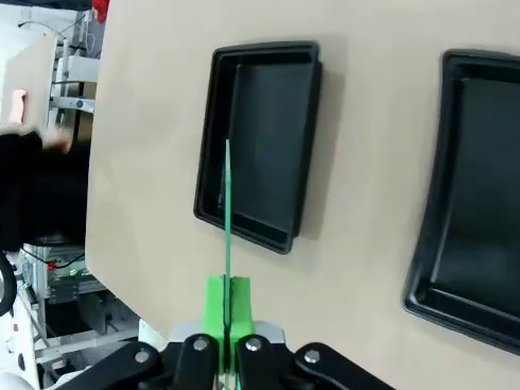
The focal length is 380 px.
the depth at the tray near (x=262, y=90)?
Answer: 38.3 cm
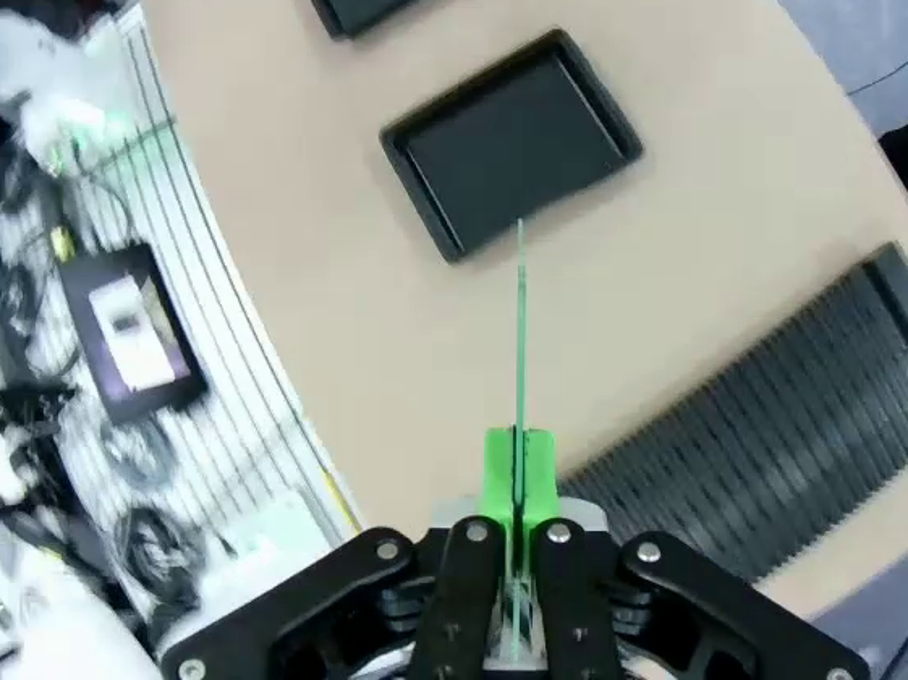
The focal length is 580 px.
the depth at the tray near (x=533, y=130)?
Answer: 50.1 cm
